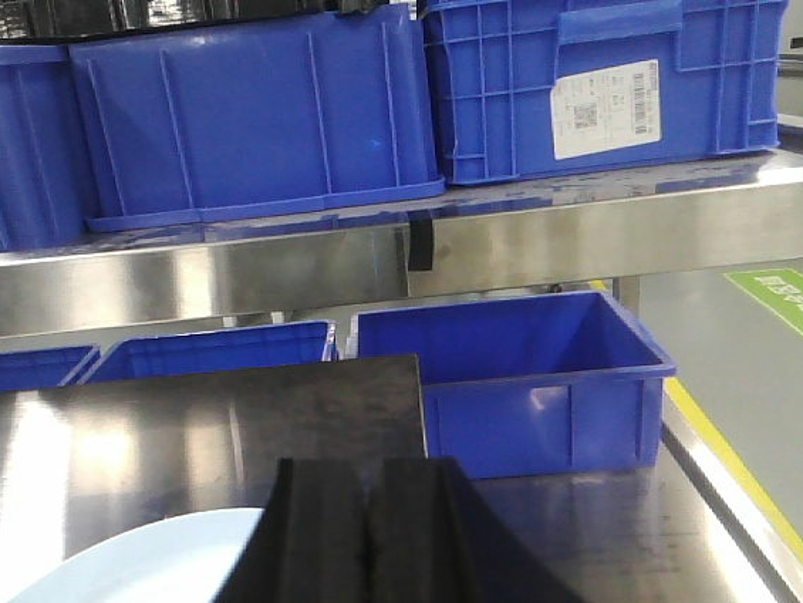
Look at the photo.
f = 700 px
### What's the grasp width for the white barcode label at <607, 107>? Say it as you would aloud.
four inches

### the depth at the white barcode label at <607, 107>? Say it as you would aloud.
twenty-six inches

